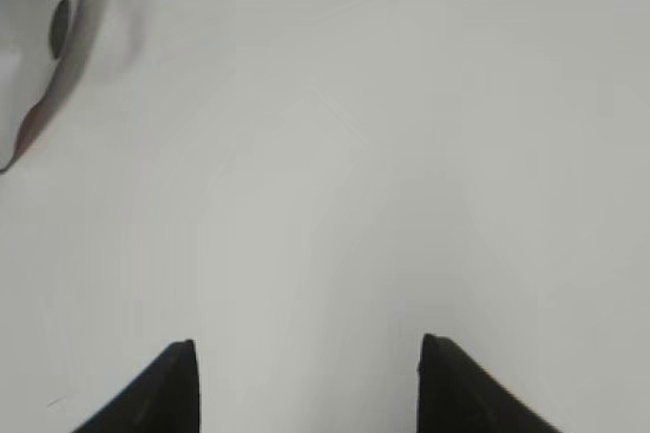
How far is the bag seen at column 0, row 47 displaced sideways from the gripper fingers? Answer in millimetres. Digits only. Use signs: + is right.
-199
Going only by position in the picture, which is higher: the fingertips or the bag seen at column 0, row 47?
the bag seen at column 0, row 47
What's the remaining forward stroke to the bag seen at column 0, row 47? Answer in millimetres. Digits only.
317
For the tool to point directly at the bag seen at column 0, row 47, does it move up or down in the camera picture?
up
